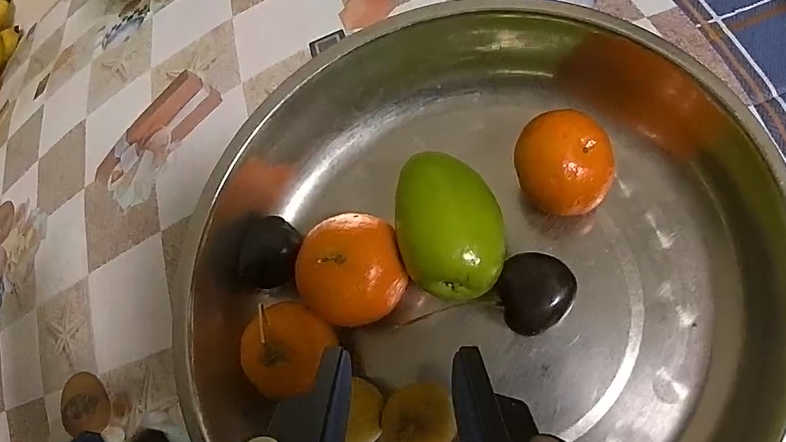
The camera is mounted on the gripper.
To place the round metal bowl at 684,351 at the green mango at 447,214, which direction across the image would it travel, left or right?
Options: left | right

left

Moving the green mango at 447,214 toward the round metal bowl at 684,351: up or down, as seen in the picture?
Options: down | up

down

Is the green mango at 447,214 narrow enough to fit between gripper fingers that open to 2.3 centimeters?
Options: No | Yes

No

